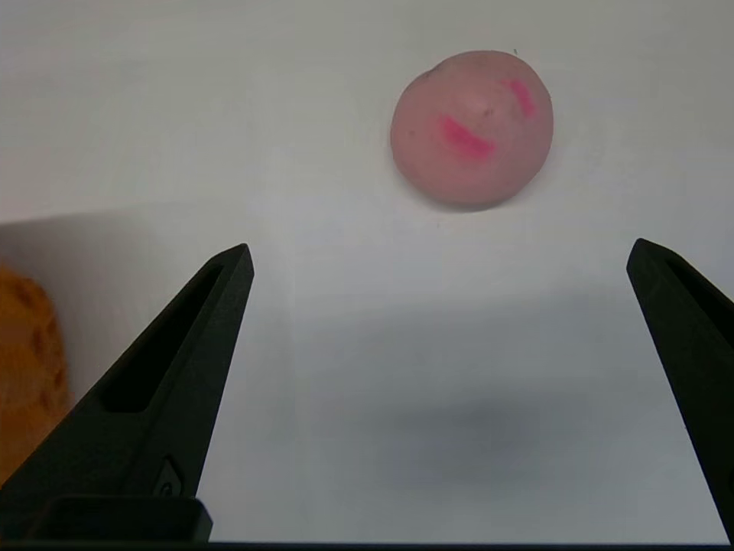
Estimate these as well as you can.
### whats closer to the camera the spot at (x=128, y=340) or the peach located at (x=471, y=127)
the peach located at (x=471, y=127)

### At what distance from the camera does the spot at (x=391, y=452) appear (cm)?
23 centimetres

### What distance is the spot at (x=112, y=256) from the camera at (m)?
0.24 metres

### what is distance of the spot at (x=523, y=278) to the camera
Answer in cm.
23 centimetres

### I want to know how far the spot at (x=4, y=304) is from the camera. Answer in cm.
20 centimetres

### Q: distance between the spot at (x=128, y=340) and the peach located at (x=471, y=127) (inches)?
7 inches

